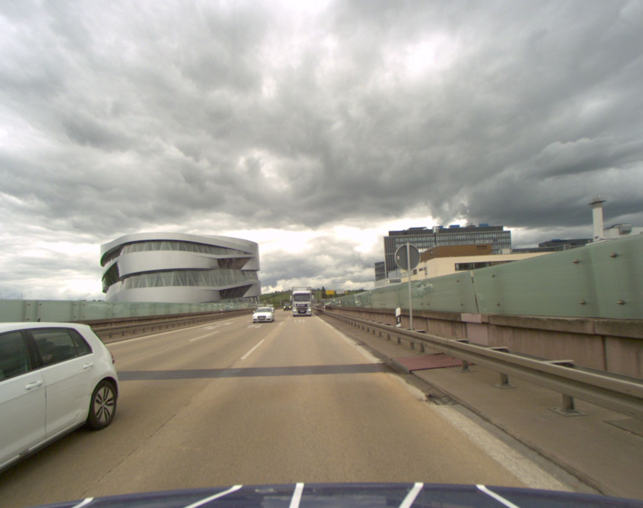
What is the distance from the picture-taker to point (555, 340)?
18.7 ft

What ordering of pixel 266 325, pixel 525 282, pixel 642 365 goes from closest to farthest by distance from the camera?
pixel 642 365 → pixel 525 282 → pixel 266 325

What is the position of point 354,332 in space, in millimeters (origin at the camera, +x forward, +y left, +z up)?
(16867, -1553, -3826)

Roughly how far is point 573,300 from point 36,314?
58.7 ft

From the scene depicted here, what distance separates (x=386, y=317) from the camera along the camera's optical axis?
16735 mm

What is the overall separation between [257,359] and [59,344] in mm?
6990

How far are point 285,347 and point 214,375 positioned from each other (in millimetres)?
5230

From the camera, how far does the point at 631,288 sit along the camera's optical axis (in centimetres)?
450

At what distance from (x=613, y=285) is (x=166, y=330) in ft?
81.8

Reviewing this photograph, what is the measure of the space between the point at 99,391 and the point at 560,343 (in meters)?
6.72

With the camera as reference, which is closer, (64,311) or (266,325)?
(64,311)

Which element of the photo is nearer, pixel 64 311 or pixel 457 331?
pixel 457 331

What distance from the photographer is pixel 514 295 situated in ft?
22.5

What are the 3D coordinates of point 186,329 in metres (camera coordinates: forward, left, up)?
(24.65, 9.94, -5.51)

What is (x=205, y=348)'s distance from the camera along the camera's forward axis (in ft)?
44.4

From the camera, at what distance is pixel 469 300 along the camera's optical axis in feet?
28.4

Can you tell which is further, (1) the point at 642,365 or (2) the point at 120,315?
(2) the point at 120,315

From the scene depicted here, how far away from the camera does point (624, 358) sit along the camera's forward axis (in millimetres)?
4502

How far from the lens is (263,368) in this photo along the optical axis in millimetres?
8848

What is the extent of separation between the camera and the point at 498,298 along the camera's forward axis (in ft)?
24.2

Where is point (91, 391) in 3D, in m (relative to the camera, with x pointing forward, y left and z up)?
(3.95, 2.83, -1.67)

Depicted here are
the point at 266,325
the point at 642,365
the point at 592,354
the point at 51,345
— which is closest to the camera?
the point at 51,345

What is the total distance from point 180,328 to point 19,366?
79.1ft
